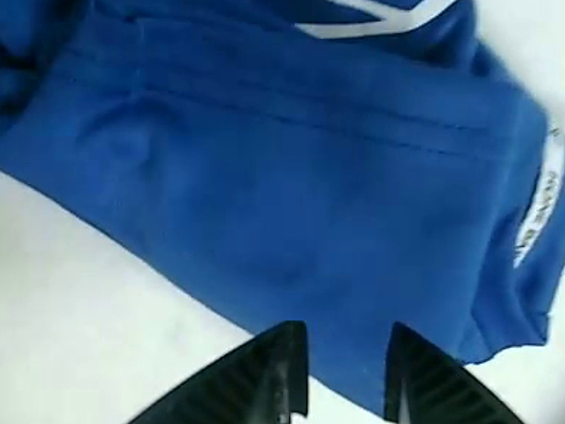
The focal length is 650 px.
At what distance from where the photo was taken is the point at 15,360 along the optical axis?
0.195 m

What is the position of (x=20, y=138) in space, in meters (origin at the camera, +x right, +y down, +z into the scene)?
(-0.060, -0.017, 0.159)

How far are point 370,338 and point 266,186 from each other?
0.150 feet

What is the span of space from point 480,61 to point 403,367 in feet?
0.281

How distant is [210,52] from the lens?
0.155 m

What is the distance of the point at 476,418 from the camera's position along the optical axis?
0.097 meters

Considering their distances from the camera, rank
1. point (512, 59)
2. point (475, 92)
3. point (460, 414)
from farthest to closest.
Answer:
point (512, 59)
point (475, 92)
point (460, 414)

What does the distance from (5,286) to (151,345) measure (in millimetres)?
44

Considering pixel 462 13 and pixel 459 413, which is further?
pixel 462 13

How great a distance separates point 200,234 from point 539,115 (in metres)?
0.089

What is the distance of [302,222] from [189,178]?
30 mm

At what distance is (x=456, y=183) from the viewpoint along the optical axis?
0.482ft

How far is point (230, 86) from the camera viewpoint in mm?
155

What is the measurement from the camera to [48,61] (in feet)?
0.520

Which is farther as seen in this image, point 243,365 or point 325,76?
point 325,76

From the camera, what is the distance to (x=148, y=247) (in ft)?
0.562

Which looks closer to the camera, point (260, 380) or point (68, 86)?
point (260, 380)

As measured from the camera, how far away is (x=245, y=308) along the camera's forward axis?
6.62 inches

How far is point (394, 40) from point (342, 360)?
0.080m

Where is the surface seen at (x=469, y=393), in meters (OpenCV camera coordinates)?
(0.031, 0.030, 0.104)

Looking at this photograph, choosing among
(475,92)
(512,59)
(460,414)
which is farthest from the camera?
(512,59)

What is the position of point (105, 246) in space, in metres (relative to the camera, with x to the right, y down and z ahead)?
(-0.050, 0.010, 0.190)

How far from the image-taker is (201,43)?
154mm
